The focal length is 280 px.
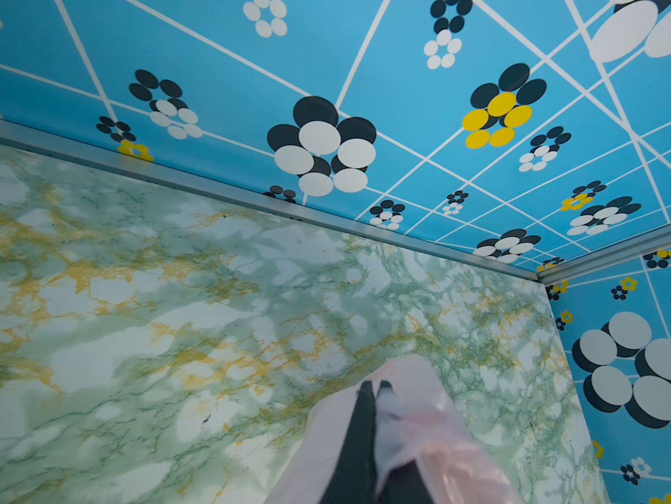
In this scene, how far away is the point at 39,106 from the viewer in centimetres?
35.3

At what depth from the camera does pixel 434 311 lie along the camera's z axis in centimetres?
52.7

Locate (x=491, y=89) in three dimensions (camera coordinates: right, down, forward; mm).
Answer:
(185, -180, 304)

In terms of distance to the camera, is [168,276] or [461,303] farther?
[461,303]

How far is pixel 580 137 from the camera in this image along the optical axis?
0.36 metres

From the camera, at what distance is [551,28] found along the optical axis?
9.59 inches

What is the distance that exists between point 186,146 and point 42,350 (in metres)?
0.25

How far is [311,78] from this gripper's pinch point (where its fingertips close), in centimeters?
30.9

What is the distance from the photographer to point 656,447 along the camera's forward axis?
53.3 cm

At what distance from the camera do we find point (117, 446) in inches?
11.73

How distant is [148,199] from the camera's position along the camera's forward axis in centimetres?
38.4

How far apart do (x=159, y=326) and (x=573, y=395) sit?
84.8cm

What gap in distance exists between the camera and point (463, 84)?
301mm

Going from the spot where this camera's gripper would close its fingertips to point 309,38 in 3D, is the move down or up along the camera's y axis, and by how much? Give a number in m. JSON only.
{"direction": "up", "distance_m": 0.240}

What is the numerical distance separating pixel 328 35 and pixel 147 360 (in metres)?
0.36

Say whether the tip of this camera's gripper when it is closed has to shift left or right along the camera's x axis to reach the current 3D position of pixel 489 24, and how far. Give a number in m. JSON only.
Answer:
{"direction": "right", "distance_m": 0.137}

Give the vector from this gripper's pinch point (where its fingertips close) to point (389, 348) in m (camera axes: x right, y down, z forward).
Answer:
(0.080, 0.100, 0.363)

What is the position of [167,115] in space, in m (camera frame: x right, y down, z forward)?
(-0.199, -0.154, 0.358)

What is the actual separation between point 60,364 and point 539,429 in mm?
743

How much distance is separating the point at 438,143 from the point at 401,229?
22.2 centimetres

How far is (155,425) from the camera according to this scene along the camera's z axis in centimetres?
31.4

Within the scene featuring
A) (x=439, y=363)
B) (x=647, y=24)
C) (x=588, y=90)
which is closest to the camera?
(x=647, y=24)

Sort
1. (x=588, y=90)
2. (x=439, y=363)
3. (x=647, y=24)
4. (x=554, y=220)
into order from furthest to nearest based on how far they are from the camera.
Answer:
(x=554, y=220)
(x=439, y=363)
(x=588, y=90)
(x=647, y=24)

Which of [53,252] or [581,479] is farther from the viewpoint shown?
[581,479]

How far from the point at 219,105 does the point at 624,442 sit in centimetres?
99.6

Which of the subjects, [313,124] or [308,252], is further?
[308,252]

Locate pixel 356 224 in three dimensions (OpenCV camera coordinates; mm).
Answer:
(44, -52, 539)
